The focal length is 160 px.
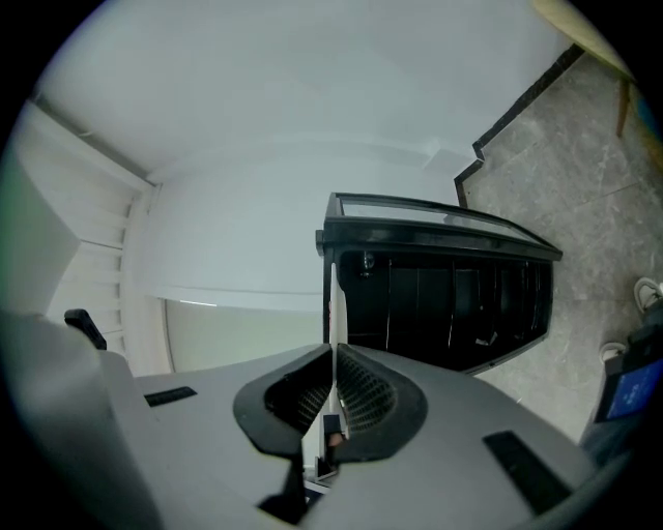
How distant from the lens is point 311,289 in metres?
0.92

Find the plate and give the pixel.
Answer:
[330,312]

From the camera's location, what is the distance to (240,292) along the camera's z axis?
910 millimetres

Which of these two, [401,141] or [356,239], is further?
[401,141]

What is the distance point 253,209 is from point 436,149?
1378mm

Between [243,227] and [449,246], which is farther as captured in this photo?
[243,227]

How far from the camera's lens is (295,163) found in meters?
1.03

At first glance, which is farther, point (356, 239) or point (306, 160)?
point (306, 160)

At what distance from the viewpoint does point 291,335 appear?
43.56 inches

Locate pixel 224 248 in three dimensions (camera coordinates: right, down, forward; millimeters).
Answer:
(-756, -107, 948)

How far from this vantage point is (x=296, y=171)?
1019 millimetres

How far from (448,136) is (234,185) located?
5.186 ft

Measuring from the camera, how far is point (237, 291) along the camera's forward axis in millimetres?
913

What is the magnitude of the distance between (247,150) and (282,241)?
832 mm

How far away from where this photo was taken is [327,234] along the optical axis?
0.31 meters

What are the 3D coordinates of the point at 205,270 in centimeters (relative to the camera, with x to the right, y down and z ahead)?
(-91.1, 4.5, 92.9)

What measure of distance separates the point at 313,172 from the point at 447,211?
2.920ft

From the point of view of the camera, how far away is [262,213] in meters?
0.98
